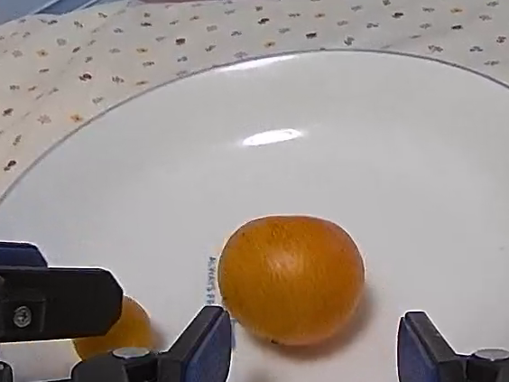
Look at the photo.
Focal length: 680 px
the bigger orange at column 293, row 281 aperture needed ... 1.5 in
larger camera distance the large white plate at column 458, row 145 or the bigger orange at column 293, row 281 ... the large white plate
